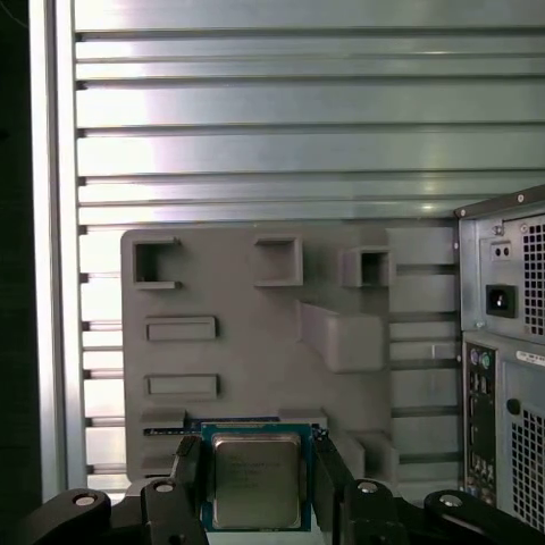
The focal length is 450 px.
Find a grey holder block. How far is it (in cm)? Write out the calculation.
Location: (348, 341)
Edge pixels: (341, 315), (341, 372)
Apparent size = 372 − 315 = 57 px
True size ≈ 2.9 cm
Depth = focal length × true size ÷ apparent size = 450 × 2.9 ÷ 57 = 22.9 cm
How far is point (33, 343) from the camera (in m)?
1.208
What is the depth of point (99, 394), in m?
0.371
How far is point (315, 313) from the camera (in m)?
0.294
